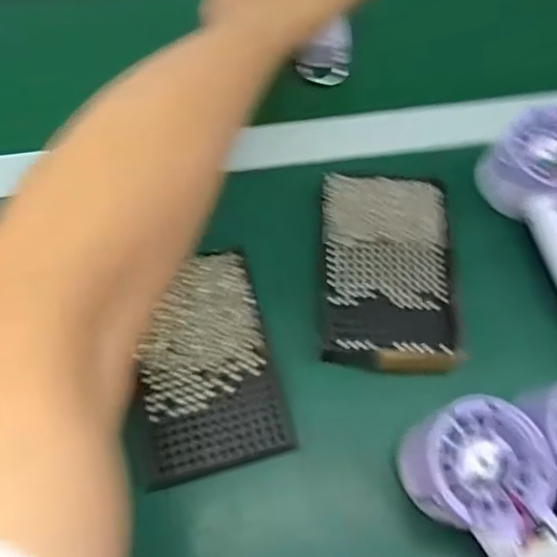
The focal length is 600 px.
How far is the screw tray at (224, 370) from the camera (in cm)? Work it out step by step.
Edges: (190, 259), (249, 463)
Real span ≈ 13.5 cm
Apparent span = √((249 - 190)² + (463 - 259)²) = 212 px
Depth = focal length × real span / apparent span = 600 × 13.5 / 212 = 38.2 cm
